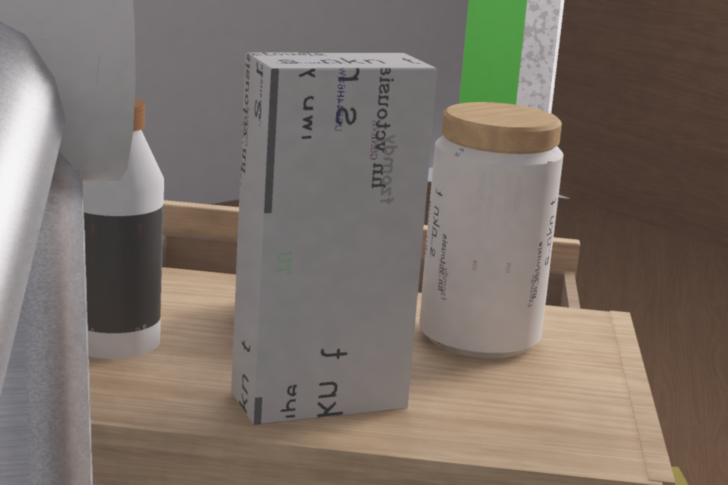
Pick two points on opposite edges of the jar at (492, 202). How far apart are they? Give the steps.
Real span ≈ 14.8 cm
Endpoints: (475, 357), (504, 104)
Span in pixels = √((504 - 475)² + (357 - 104)²) = 255 px
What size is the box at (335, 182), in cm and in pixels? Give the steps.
Real span ≈ 18.4 cm
Endpoints: (326, 417), (341, 53)
Span in pixels = √((341 - 326)² + (417 - 53)²) = 364 px
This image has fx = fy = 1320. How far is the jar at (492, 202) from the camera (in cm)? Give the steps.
Depth = focal length × real span / span in pixels = 1320 × 14.8 / 255 = 76.6 cm
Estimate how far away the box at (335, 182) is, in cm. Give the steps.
Depth = focal length × real span / span in pixels = 1320 × 18.4 / 364 = 66.7 cm
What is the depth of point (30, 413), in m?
0.482
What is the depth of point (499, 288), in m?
0.742
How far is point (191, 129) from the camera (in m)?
4.712
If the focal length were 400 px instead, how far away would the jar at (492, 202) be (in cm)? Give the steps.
Depth = focal length × real span / span in pixels = 400 × 14.8 / 255 = 23.2 cm
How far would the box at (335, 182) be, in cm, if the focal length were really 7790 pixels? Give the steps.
Depth = focal length × real span / span in pixels = 7790 × 18.4 / 364 = 393.8 cm
